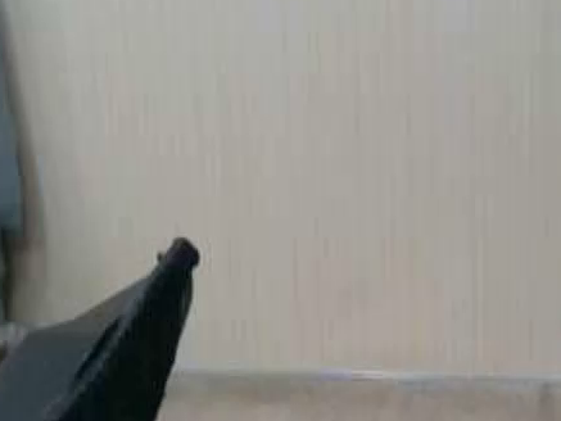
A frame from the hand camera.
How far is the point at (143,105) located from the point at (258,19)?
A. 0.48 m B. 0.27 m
B
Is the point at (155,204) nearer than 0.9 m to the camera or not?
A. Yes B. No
B
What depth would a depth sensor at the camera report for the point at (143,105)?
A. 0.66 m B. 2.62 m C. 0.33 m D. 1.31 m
D
